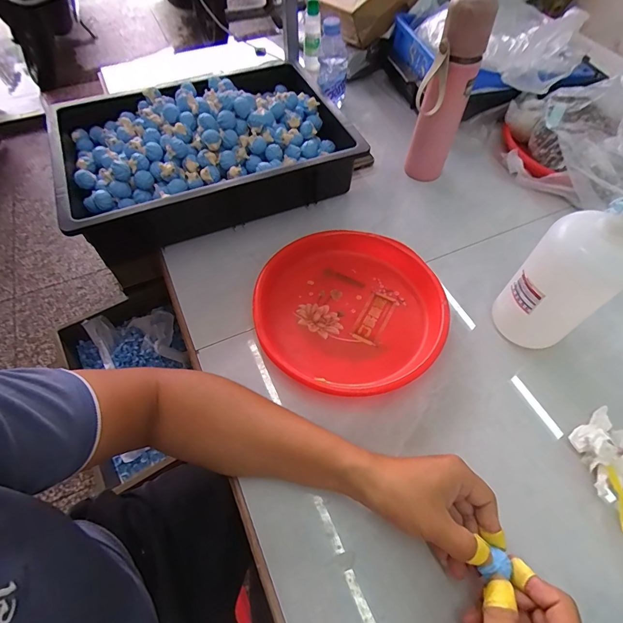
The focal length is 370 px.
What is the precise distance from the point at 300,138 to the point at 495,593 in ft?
2.040

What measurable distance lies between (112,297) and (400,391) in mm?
1257

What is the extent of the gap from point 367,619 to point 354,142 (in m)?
0.588

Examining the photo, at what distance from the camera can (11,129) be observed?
168.3 cm

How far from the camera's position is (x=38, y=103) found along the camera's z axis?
5.721 feet

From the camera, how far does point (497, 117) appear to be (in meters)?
0.737

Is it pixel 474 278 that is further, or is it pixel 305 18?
pixel 305 18

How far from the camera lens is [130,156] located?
535 mm

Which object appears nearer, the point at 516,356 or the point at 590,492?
the point at 590,492

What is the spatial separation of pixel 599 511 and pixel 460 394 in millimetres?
172

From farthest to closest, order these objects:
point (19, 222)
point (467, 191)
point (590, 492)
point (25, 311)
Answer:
point (19, 222) → point (25, 311) → point (467, 191) → point (590, 492)

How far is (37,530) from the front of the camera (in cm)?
27.1

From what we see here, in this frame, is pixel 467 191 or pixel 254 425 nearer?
pixel 254 425

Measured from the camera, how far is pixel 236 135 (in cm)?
57.0

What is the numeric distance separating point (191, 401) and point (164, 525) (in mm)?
287

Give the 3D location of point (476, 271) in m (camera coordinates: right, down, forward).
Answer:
(0.251, -0.061, 0.558)

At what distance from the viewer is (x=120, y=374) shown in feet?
1.222

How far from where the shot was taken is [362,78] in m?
0.818

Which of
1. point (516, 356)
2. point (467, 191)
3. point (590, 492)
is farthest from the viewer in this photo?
point (467, 191)

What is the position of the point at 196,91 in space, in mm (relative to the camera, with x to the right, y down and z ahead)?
(-196, -374, 625)

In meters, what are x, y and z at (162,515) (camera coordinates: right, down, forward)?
(-0.219, 0.301, 0.541)

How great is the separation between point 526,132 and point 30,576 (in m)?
0.890

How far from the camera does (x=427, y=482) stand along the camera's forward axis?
1.082ft
